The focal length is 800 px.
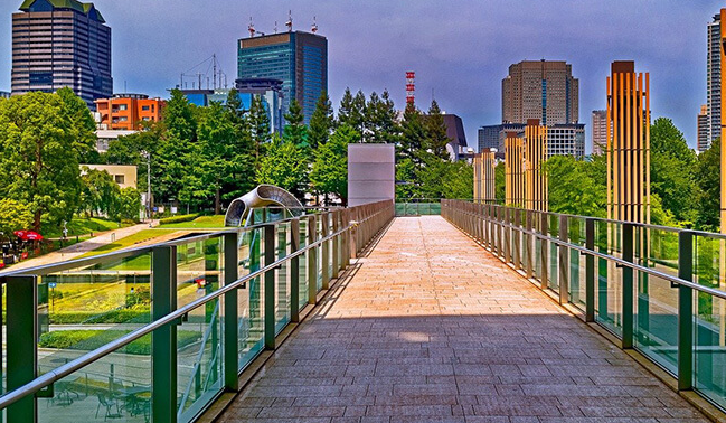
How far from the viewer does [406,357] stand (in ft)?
20.6

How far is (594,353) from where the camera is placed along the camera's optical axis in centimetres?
635

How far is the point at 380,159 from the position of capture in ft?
161

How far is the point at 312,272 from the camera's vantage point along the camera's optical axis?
923cm

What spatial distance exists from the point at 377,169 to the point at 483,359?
42874 mm

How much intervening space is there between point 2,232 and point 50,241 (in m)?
11.1

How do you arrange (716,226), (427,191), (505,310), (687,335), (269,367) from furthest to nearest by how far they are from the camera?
(427,191)
(716,226)
(505,310)
(269,367)
(687,335)

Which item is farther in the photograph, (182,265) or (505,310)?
(505,310)

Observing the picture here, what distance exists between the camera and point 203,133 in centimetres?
7591

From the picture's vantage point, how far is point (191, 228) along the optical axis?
7377 centimetres

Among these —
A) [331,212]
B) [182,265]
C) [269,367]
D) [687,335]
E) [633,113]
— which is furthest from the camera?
[633,113]

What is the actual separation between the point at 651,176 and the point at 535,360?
54246mm

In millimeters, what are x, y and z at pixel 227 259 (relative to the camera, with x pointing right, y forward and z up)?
(-822, 4872, -289)

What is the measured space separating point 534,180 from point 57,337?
33369 millimetres

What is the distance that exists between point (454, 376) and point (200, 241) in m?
2.22

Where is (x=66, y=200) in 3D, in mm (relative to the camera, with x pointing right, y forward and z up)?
(-20847, 56557, 751)

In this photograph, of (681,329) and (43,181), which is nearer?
(681,329)

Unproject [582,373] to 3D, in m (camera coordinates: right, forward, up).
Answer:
(1.56, 5.66, -1.15)

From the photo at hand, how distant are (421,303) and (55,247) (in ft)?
204

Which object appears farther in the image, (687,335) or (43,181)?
(43,181)

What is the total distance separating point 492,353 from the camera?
21.0 ft

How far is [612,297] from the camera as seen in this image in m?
6.92

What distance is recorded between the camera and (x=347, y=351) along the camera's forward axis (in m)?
6.51
